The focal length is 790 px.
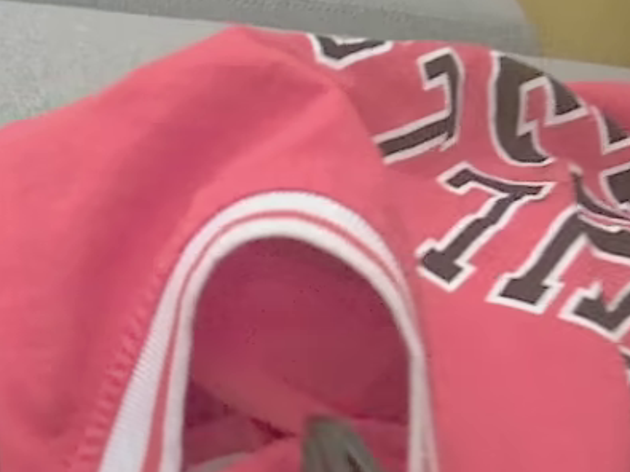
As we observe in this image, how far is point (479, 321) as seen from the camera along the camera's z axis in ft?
0.565

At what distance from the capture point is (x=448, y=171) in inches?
8.89

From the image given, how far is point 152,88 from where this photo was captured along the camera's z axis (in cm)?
14.3

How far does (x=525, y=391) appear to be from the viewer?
0.520 ft

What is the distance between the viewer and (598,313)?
0.615ft

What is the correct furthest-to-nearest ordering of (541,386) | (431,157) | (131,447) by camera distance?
(431,157) > (541,386) > (131,447)

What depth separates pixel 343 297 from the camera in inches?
5.33

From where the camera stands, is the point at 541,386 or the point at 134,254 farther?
the point at 541,386

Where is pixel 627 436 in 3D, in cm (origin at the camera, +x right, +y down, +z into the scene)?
(5.7, 3.8, 15.7)

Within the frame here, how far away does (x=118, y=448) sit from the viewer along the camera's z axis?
0.127 metres

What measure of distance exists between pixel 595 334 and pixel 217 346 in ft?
0.282

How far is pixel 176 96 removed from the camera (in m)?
0.140

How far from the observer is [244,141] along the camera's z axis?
0.461 ft

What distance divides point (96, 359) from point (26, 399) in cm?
1.5

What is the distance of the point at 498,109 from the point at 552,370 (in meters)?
0.102

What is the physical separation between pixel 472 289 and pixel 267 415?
6.4cm

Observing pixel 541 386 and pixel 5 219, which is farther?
pixel 541 386

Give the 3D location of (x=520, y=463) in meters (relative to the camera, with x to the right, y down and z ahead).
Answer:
(0.036, 0.041, 0.145)

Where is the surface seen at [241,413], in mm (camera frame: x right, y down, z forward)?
(-13, 32, 140)

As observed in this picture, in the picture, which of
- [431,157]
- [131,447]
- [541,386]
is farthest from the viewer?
[431,157]

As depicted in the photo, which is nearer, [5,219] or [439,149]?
[5,219]

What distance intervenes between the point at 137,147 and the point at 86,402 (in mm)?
46

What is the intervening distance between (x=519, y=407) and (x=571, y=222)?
0.073 m
